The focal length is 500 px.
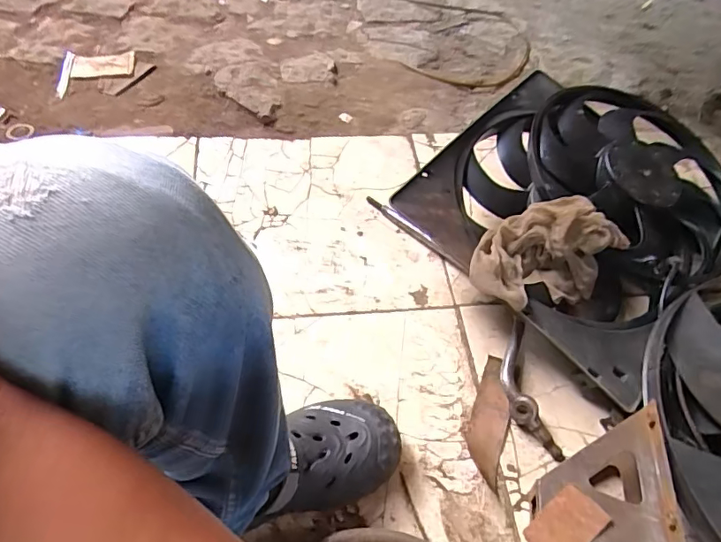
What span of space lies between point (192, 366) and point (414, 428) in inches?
17.16

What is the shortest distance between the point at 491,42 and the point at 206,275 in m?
1.055

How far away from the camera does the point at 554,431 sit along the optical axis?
63.2cm

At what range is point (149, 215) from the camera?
0.683 ft

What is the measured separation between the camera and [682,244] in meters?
0.719

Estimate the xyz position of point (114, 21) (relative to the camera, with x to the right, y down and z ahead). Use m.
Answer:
(-0.483, -0.489, 0.991)

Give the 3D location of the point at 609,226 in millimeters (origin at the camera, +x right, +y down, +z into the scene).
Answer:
(328, -58, 647)

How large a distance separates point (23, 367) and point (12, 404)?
16mm

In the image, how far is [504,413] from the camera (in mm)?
638

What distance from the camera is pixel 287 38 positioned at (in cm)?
103.1

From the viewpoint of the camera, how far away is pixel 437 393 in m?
0.660

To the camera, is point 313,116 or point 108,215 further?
point 313,116

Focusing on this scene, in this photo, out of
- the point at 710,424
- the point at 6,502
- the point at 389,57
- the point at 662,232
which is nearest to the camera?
the point at 6,502

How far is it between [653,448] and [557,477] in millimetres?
110

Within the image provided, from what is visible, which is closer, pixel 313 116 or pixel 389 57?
pixel 313 116

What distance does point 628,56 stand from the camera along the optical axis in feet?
3.251

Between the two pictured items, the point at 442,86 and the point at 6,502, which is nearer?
the point at 6,502

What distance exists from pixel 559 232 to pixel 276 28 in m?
0.733

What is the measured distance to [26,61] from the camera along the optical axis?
927 mm

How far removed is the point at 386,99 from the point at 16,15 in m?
0.729

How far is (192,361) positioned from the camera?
0.249 m

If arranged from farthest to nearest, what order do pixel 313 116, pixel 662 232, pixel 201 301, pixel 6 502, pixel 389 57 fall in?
pixel 389 57 → pixel 313 116 → pixel 662 232 → pixel 201 301 → pixel 6 502

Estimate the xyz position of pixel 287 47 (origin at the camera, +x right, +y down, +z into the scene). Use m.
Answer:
(-0.148, -0.456, 1.020)
